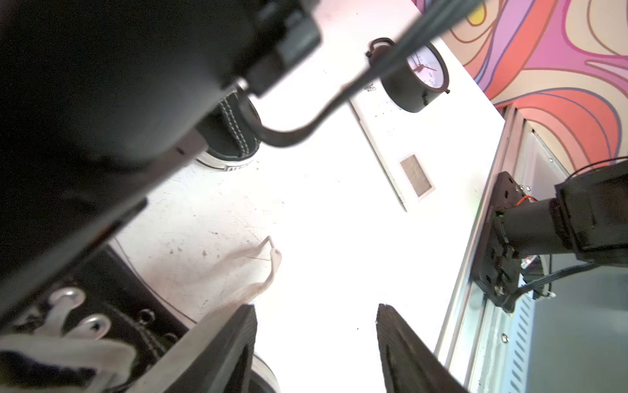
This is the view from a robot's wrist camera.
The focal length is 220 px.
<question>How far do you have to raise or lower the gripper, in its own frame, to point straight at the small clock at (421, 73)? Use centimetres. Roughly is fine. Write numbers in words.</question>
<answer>nine centimetres up</answer>
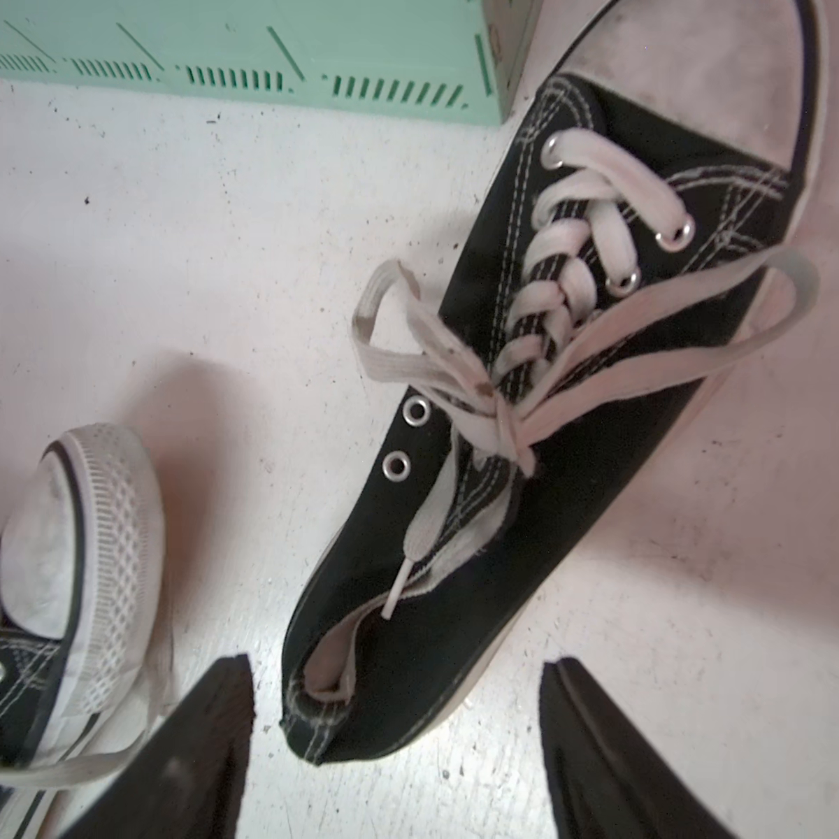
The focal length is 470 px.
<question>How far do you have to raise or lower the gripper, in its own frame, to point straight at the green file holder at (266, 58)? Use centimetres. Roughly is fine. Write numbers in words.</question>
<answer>twelve centimetres up</answer>
